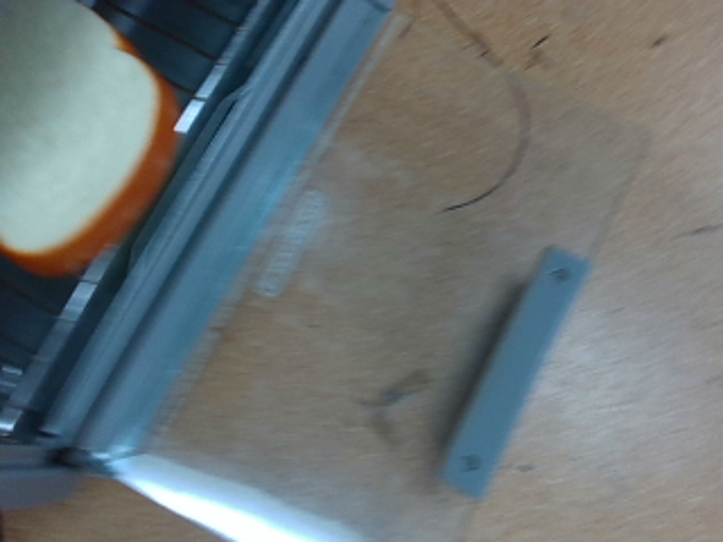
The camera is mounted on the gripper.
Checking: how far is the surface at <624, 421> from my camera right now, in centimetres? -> 38.0 centimetres
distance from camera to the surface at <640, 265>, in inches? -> 15.7 inches
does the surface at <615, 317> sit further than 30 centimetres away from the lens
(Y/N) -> Y
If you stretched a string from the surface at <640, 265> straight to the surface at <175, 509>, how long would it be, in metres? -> 0.298 metres
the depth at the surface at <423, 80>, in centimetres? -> 43.4 centimetres
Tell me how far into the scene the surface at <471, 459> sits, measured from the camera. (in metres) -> 0.324 metres
